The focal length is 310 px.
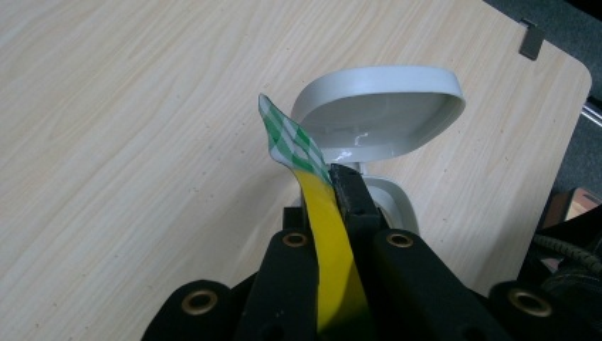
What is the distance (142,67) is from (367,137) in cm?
23.6

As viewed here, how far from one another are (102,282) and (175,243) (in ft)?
0.198

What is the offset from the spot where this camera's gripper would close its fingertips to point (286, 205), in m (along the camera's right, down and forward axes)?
(-0.023, 0.023, 0.163)

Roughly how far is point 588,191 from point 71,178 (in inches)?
54.35

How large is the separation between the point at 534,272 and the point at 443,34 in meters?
0.266

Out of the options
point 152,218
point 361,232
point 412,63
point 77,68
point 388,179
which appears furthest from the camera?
point 412,63

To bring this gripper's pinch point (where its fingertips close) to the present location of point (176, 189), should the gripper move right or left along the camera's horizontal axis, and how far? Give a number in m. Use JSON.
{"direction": "left", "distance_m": 0.117}

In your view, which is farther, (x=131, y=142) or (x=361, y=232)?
(x=131, y=142)

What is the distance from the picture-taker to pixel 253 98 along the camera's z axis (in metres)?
0.297

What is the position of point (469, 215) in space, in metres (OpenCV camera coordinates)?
(0.163, 0.043, 0.297)

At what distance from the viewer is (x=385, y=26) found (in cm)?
33.8

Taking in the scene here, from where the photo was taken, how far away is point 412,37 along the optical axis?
33.9 cm

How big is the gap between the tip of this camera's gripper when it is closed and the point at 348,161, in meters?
0.071

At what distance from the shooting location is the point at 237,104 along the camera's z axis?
29.4 centimetres

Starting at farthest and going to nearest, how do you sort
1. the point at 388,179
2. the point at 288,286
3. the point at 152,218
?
the point at 152,218, the point at 388,179, the point at 288,286

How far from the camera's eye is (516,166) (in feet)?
1.039

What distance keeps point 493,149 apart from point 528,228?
8.4cm

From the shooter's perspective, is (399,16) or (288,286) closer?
(288,286)

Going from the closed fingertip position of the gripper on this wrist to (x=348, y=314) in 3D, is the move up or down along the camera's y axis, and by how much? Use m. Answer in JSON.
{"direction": "down", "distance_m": 0.022}

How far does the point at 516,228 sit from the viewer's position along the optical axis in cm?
30.0

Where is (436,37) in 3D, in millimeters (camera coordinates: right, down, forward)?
(152, -149, 343)

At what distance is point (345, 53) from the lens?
323 millimetres

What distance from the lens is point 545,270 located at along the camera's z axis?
0.987 ft

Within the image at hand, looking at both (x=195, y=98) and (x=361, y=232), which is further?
(x=195, y=98)

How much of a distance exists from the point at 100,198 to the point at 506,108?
409mm

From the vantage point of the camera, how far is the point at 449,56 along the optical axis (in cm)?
33.9

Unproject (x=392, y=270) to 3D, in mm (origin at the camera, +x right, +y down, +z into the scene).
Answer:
(19, 21, 64)
